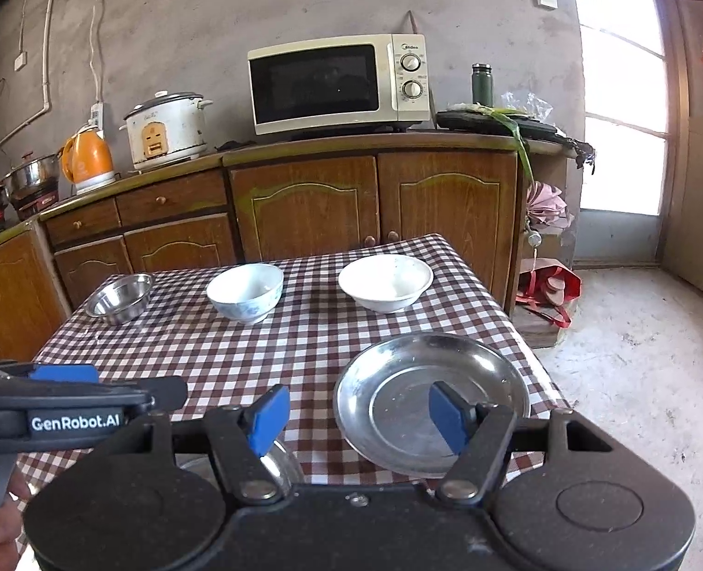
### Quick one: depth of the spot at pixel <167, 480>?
About 5.1 centimeters

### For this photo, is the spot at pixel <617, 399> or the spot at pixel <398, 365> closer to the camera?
The spot at pixel <398, 365>

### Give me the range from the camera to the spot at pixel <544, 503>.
About 4.4 centimeters

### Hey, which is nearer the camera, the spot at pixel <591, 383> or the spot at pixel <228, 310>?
The spot at pixel <228, 310>

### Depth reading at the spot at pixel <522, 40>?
About 98.9 centimeters

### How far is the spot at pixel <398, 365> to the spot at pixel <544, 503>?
About 37.6 centimeters

